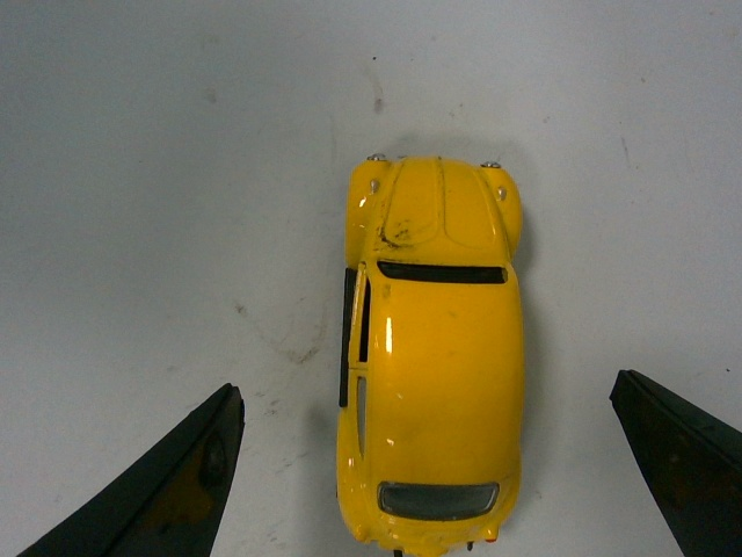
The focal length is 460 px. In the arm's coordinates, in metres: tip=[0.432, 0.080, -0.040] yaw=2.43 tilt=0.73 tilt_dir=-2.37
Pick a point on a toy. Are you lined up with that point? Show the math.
Toy: pixel (431, 370)
Spot straight below the gripper: (407, 387)
Offset right in the picture ≈ 0.004 m
Offset up in the picture ≈ 0.003 m
Picture right, in the arm's axes = (cos(yaw), sin(yaw)) = (cos(2.43), sin(2.43)) = (-0.757, 0.653)
Picture up, in the arm's axes = (-sin(yaw), cos(yaw)) = (-0.653, -0.757)
Move = offset right × picture right + offset up × picture up = 0.004 × (-0.757, 0.653) + 0.003 × (-0.653, -0.757) = (-0.005, 0.000) m
Target = tip + move = (0.432, 0.080) + (-0.005, 0.000) = (0.427, 0.080) m
Distance to move = √((-0.005)² + 0.000²) = 0.005 m
Lined up (within 0.02 m)? 0.005 < 0.02, so yes
